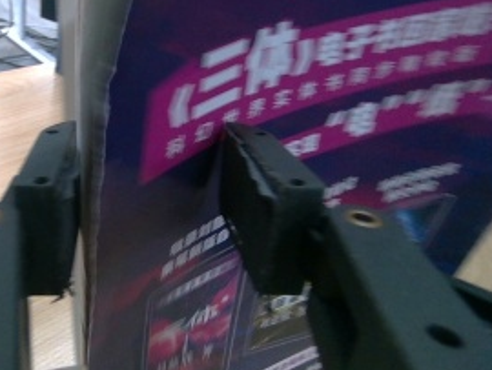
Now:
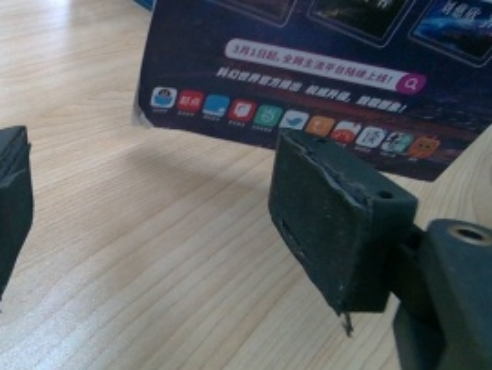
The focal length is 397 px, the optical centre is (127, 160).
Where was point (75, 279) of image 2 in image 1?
out of view
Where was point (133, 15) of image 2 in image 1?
hidden
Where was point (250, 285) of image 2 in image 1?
out of view
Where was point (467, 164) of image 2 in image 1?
hidden
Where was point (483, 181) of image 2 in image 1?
hidden
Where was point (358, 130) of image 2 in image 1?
hidden
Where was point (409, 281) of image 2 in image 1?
on the gripper
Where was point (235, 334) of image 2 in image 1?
out of view
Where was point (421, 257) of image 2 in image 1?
on the gripper
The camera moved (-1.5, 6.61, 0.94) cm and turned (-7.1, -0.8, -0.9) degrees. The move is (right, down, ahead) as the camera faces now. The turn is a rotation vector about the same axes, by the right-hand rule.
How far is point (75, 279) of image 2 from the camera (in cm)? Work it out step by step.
Match in image 1: out of view, so can't triangulate
Depth by eye ~ 18.6 cm
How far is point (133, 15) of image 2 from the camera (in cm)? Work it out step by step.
Match in image 1: hidden, so can't triangulate
Depth by eye ~ 39.8 cm
